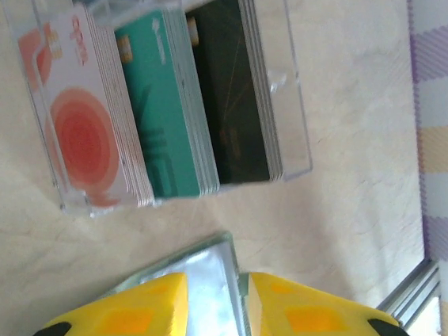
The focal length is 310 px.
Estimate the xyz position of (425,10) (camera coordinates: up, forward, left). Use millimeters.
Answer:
(281, 560, -358)

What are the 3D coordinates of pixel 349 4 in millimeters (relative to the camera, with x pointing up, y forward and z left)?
(209, 400, -160)

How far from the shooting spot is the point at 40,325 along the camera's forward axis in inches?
6.51

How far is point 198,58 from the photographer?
0.489 feet

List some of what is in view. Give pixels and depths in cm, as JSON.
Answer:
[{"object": "tray", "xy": [293, 99], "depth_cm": 31.8}]

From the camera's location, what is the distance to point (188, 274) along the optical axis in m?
0.219

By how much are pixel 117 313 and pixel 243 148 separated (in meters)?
0.096

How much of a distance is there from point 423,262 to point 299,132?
0.452 m

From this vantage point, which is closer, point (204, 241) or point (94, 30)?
point (94, 30)

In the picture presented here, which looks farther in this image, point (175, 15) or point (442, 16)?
point (442, 16)

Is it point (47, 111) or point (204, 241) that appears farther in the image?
point (204, 241)

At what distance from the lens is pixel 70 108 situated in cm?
15.1

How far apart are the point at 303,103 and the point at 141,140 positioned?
0.690ft

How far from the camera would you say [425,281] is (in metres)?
0.565

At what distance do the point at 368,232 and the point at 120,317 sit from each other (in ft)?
1.391

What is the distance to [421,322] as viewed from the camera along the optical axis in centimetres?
55.5

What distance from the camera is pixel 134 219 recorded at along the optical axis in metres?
0.203

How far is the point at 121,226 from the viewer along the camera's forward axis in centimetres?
19.7
